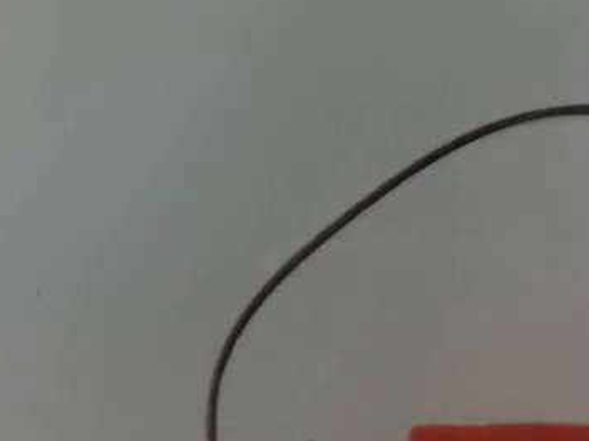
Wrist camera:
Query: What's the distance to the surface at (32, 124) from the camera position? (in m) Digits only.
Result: 0.156
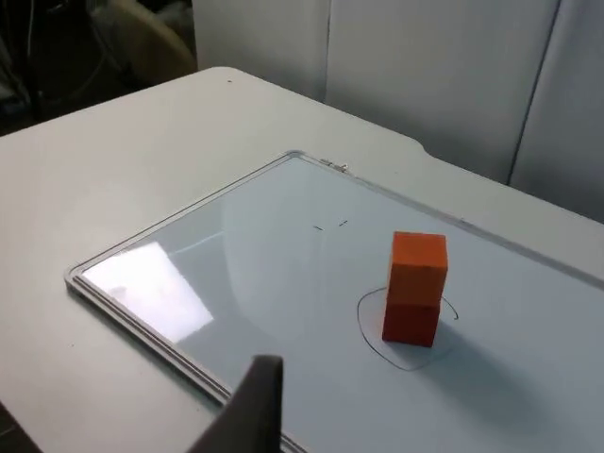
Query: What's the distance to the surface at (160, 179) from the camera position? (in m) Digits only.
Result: 0.814
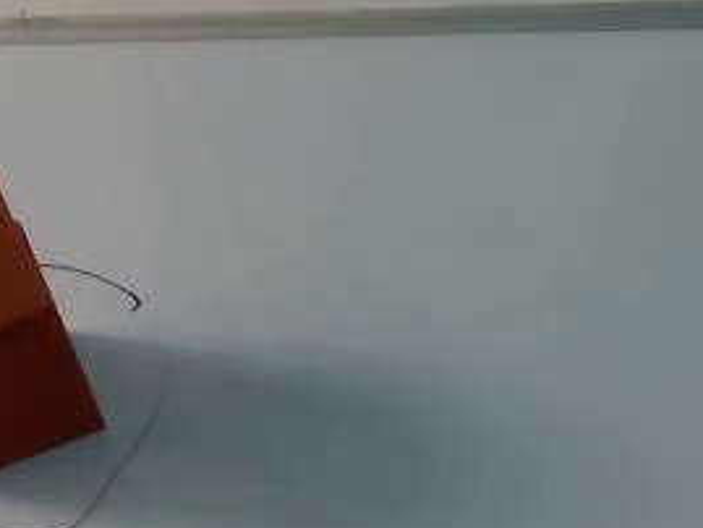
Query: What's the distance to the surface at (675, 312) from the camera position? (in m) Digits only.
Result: 0.510
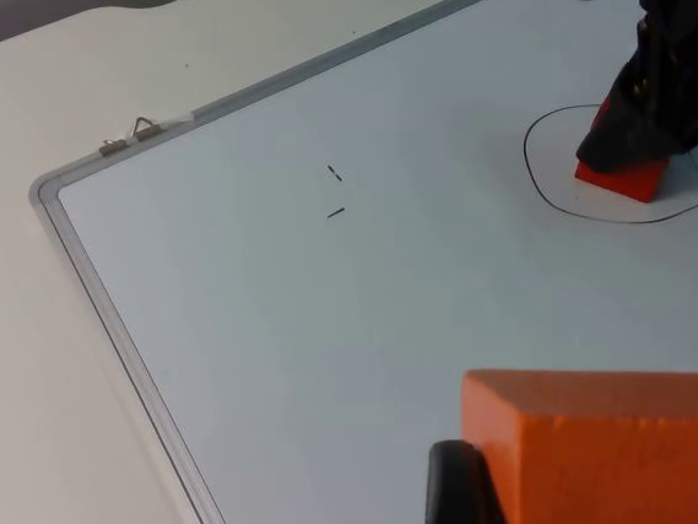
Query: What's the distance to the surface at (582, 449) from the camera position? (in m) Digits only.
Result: 0.091
